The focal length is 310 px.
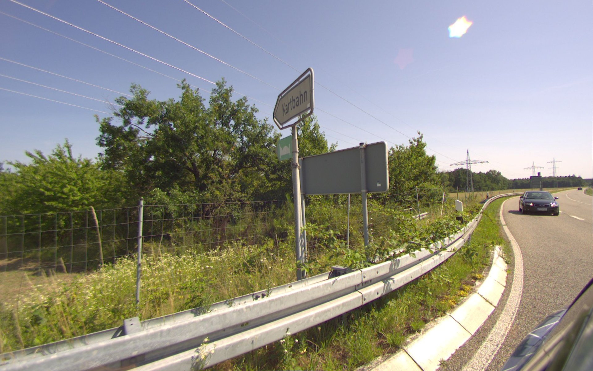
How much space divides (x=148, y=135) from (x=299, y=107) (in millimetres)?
12833

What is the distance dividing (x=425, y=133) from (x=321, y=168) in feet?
55.5

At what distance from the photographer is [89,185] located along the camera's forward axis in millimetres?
16759

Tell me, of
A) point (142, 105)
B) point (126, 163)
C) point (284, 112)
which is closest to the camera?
point (284, 112)

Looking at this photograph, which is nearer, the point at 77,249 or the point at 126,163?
the point at 126,163

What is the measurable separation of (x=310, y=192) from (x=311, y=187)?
10 centimetres

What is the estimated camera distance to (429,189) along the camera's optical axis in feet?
76.7

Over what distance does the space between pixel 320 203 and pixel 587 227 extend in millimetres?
10450

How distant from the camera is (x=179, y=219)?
11.7 m

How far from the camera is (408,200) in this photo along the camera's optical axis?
23.1 meters

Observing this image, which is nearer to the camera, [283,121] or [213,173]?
[283,121]

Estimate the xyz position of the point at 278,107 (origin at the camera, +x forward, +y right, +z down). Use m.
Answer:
(3.99, -0.18, -0.93)

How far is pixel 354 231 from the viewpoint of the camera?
8.02 m

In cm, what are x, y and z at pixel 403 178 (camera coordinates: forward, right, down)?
(2442, 886, -24)

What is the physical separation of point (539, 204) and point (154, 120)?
21455 millimetres

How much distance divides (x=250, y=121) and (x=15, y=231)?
51.5 feet

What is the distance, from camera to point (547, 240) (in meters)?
8.76

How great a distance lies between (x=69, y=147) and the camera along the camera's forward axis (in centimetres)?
1675

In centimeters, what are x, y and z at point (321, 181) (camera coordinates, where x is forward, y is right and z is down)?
(600, 57, 0)

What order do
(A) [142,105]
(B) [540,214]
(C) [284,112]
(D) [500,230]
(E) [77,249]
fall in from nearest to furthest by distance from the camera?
(C) [284,112]
(D) [500,230]
(A) [142,105]
(E) [77,249]
(B) [540,214]

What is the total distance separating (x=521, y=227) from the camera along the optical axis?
11527mm

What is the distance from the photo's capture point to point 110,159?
47.3 ft

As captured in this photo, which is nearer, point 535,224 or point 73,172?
point 535,224
